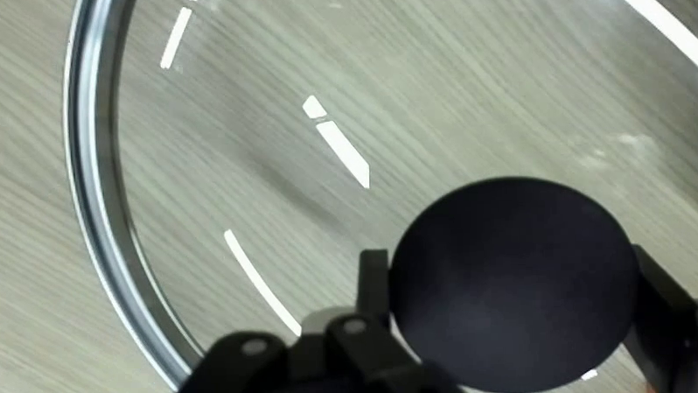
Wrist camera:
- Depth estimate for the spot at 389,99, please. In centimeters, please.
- 30.1 centimetres
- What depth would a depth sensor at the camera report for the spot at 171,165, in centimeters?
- 32.0 centimetres
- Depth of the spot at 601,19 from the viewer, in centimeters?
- 28.0 centimetres
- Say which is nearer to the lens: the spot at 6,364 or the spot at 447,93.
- The spot at 447,93
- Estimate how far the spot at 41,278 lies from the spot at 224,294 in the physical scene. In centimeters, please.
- 9.7 centimetres
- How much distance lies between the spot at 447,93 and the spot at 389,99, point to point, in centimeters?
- 2.7 centimetres
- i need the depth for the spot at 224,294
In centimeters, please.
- 35.1 centimetres
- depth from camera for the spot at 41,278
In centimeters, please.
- 35.2 centimetres
